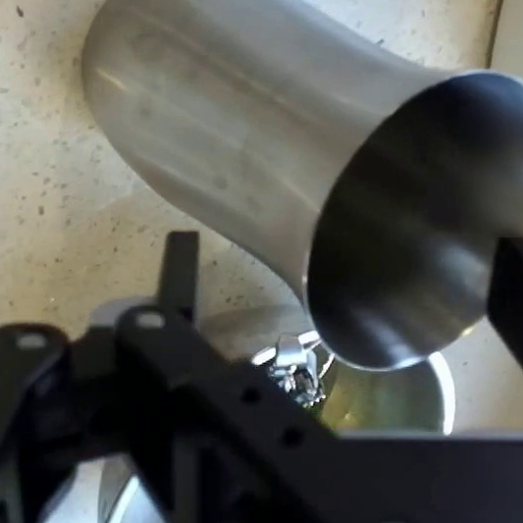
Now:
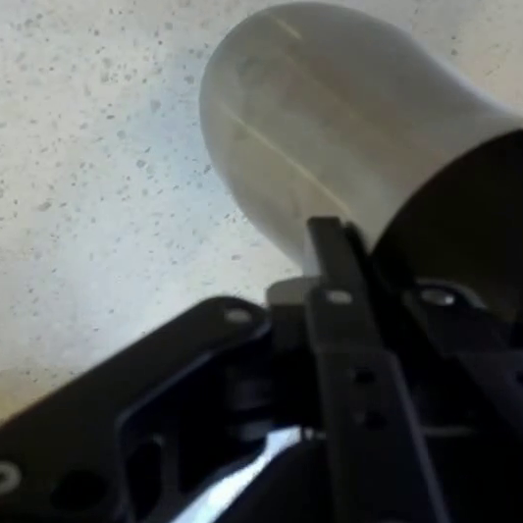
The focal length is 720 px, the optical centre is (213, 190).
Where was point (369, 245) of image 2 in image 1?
on the gripper
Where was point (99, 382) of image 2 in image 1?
on the gripper
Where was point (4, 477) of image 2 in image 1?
on the gripper
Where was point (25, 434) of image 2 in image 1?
on the gripper
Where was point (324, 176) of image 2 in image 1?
moved
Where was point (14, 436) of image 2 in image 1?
on the gripper
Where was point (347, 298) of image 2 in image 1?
on the gripper
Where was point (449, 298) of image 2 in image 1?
on the gripper
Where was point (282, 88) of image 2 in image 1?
moved
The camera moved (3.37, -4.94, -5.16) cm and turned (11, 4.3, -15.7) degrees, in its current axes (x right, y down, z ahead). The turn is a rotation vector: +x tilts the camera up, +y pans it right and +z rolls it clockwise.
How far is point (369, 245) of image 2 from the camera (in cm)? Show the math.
Same point in image 1: it moves with the camera, so can't triangulate
Estimated depth ≈ 15.3 cm
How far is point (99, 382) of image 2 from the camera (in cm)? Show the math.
Same point in image 1: it moves with the camera, so can't triangulate
Estimated depth ≈ 10.2 cm
